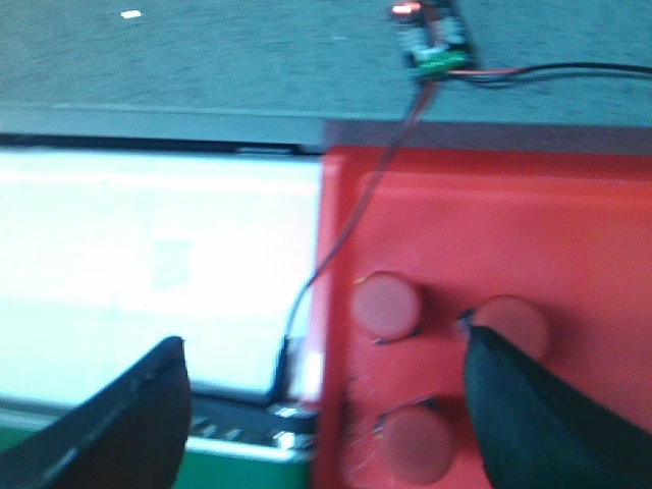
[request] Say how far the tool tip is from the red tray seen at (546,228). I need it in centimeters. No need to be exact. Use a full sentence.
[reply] Distance from the claw tips to the red tray is estimated at 26 cm.
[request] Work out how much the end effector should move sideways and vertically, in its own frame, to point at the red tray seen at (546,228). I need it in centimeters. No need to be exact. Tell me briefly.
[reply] Shift 14 cm right and 4 cm down.
